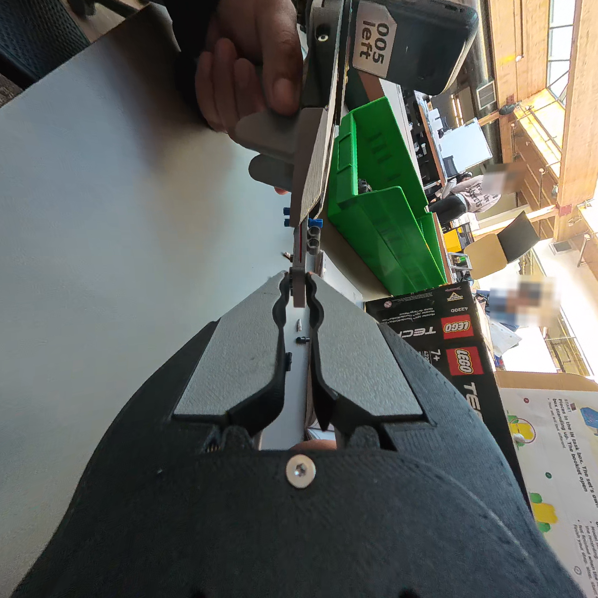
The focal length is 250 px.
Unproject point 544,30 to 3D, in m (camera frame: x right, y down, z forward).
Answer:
(4.585, -5.016, 4.690)

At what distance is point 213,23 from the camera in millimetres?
174

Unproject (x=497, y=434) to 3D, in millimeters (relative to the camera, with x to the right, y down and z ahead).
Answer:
(183, 125, 231)

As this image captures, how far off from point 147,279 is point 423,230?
575 mm

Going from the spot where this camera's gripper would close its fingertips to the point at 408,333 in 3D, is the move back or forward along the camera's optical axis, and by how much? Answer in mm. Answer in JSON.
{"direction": "forward", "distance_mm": 173}

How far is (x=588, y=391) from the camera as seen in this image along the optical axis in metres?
0.343

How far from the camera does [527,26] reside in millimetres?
4683

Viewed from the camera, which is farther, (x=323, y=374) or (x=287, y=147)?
(x=287, y=147)

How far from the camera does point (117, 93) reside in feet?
0.504

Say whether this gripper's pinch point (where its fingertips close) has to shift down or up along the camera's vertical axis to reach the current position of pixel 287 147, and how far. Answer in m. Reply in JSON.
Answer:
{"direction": "up", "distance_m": 0.076}

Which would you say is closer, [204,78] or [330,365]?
[330,365]

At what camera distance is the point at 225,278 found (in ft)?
0.615

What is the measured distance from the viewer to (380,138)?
1.421 feet

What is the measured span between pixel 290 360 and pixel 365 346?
13.9 cm

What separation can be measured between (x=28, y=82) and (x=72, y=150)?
75 millimetres

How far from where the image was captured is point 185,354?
8.2cm

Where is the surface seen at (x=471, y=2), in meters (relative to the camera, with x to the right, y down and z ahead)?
(2.879, -4.950, 4.182)

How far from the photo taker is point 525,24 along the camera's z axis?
466.7 cm

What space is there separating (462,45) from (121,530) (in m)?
0.274

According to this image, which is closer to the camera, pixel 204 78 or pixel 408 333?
pixel 204 78

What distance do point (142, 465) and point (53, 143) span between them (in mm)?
156

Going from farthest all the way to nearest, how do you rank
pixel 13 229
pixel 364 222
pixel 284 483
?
pixel 364 222 → pixel 13 229 → pixel 284 483

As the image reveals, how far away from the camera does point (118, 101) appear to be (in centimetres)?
15.3

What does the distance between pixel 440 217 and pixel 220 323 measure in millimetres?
2449

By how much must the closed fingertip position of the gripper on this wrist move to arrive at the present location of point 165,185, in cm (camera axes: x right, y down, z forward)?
(-8.8, -6.1, 1.3)

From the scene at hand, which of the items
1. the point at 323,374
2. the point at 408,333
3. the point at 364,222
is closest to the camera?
the point at 323,374

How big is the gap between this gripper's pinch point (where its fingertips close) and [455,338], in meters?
0.233
